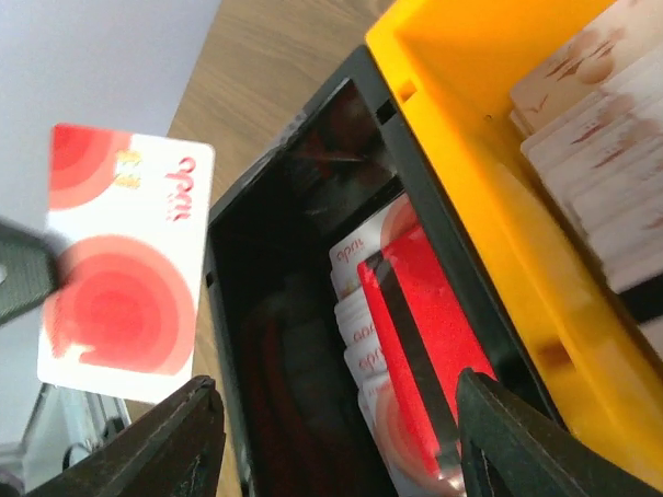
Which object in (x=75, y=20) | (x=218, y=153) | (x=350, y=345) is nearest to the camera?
(x=350, y=345)

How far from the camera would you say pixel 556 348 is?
0.09 metres

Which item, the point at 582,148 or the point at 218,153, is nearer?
the point at 582,148

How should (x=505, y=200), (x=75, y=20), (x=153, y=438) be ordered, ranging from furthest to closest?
(x=75, y=20), (x=505, y=200), (x=153, y=438)

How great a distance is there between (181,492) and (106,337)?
0.07 meters

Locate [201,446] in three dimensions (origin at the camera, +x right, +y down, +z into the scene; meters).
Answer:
(-0.026, 0.040, 0.086)

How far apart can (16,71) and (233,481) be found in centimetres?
41.7

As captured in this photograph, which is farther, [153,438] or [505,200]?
[505,200]

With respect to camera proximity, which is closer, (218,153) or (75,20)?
(218,153)

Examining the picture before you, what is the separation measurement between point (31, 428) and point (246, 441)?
628 mm

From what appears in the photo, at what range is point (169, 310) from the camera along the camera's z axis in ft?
0.44

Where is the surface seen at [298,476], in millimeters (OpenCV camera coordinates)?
(-13, 91, 168)

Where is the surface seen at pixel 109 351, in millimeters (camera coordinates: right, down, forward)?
(-71, 33, 137)

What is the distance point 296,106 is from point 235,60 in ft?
0.40

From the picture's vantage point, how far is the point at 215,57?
41.9 cm

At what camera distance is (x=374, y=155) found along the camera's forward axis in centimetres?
19.3

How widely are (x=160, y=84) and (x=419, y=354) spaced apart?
0.44 m

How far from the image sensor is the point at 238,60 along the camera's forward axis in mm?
383

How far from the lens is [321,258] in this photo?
247mm

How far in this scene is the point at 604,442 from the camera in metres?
0.08

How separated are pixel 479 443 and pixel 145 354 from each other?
0.336 feet

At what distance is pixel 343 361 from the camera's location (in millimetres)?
221

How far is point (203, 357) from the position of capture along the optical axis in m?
0.34
